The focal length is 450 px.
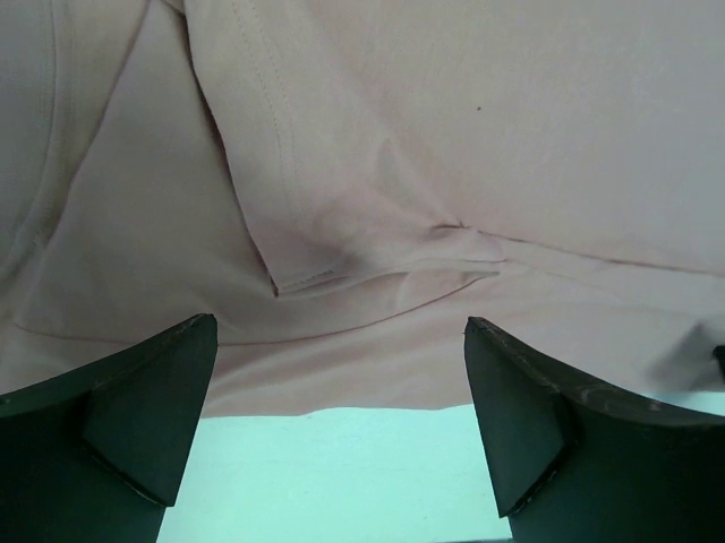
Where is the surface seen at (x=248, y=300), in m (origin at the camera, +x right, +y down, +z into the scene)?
(-0.049, 0.012, 0.209)

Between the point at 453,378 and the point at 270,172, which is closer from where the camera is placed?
the point at 270,172

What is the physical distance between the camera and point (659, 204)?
289mm

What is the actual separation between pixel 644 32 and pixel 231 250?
22.8 centimetres

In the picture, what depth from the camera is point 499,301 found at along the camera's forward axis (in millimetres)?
275

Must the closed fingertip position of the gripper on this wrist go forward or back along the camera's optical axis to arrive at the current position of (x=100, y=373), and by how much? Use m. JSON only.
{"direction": "back", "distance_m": 0.056}

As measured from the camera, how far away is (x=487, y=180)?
22.8 centimetres

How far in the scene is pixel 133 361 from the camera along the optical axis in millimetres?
101

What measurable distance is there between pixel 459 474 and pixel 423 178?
266 millimetres

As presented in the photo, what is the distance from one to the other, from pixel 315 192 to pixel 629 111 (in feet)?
0.593

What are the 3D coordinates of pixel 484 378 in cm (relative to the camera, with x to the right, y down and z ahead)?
(3.7, 2.9, 12.5)

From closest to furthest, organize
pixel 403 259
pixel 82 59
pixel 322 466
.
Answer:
1. pixel 82 59
2. pixel 403 259
3. pixel 322 466

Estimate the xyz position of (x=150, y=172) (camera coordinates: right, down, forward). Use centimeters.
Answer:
(-7.7, -3.9, 16.8)

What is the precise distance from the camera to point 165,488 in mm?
113

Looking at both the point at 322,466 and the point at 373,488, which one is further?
the point at 373,488

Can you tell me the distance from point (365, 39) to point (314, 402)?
7.51 inches

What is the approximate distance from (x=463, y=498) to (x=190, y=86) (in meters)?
0.384

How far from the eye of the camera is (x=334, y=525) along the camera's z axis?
1.099 feet

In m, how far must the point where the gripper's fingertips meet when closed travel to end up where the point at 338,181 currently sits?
0.076

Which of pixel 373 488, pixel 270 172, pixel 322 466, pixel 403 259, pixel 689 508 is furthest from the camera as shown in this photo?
pixel 373 488

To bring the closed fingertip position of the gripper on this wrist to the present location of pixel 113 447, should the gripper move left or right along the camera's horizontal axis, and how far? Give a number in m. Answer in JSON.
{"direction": "left", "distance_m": 0.043}

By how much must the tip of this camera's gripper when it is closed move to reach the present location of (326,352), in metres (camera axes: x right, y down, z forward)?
(-0.010, 0.025, 0.095)

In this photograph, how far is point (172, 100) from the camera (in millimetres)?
159

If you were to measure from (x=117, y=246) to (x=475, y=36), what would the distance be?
0.172 m

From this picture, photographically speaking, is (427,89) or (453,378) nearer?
(427,89)

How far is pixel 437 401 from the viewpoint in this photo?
303mm

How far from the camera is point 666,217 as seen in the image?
300 millimetres
